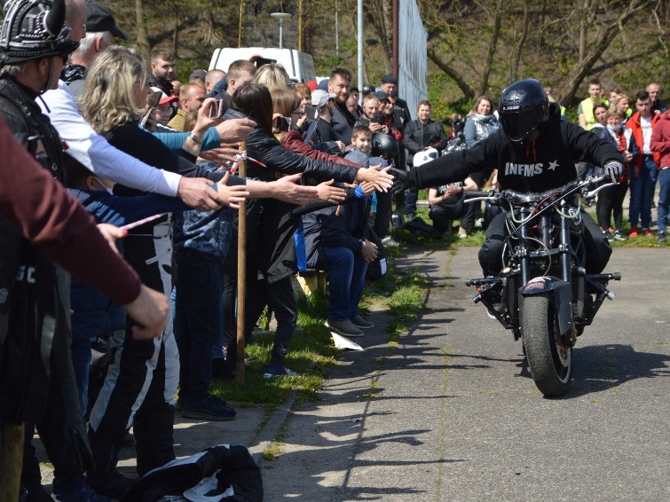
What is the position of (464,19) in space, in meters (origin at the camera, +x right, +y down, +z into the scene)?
(4.25, -7.61, 64.33)

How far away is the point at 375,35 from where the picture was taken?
216 feet

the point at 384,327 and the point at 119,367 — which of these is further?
the point at 384,327

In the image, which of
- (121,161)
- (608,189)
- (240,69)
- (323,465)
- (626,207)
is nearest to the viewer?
(121,161)

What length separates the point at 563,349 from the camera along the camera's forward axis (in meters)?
12.4

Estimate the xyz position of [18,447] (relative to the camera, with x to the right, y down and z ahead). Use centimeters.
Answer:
(-92, 57, 572)

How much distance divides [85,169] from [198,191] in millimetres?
790

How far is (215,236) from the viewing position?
428 inches

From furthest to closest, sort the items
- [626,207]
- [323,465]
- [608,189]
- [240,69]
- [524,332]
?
1. [626,207]
2. [608,189]
3. [240,69]
4. [524,332]
5. [323,465]

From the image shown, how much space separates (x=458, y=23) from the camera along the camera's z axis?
6332 centimetres

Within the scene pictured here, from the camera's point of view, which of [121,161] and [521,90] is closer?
[121,161]

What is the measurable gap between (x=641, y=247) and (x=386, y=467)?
55.8 feet

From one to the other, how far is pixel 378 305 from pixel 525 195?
6.28 meters

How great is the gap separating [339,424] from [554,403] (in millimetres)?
1503

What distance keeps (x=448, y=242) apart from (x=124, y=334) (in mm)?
19132

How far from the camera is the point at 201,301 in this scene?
10.9 meters

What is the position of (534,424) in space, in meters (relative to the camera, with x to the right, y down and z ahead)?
(1.11, 0.96, 10.91)

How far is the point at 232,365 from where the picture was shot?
515 inches

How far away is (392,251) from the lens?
25.6 m

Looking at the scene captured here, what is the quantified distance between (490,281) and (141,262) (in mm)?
5025

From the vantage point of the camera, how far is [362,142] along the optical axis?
1899 centimetres

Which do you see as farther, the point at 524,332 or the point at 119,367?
the point at 524,332

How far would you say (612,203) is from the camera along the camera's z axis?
2767 cm
